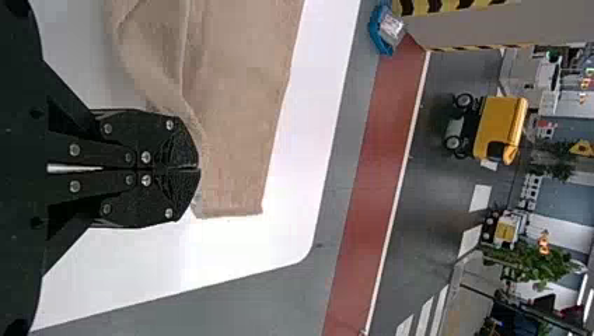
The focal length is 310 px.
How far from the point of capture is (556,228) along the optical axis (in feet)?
38.537

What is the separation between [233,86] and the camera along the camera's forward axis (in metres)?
0.392

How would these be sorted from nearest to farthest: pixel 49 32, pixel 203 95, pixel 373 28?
pixel 49 32
pixel 203 95
pixel 373 28

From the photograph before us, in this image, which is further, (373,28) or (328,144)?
(373,28)

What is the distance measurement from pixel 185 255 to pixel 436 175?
12.912ft

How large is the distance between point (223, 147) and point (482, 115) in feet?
12.851

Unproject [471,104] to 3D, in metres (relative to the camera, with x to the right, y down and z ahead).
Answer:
(2.062, -0.759, 3.669)

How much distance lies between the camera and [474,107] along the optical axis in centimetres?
370.2

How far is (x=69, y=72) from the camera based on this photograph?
0.288 meters

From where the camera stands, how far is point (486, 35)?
224.6cm

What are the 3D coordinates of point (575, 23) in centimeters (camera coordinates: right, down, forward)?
(169.5, -89.1, 187.7)

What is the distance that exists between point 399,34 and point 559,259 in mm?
8376

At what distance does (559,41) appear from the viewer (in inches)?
82.87

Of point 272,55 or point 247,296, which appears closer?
point 272,55

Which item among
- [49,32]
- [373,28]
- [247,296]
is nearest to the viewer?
[49,32]

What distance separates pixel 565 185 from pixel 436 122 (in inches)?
471.30

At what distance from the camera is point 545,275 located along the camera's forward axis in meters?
6.938

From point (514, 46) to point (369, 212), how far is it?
1723mm

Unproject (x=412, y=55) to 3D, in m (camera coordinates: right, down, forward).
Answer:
(0.971, -0.975, 2.648)

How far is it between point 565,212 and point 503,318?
4879 millimetres

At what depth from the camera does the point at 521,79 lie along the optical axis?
566.2cm

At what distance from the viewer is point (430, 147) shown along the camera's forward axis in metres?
3.468

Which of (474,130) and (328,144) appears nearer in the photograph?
(328,144)
